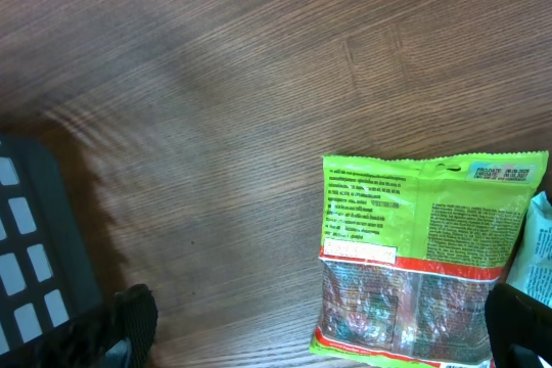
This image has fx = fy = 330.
TCP lateral offset to the green snack bag seen at (x=422, y=216) (m): 0.066 right
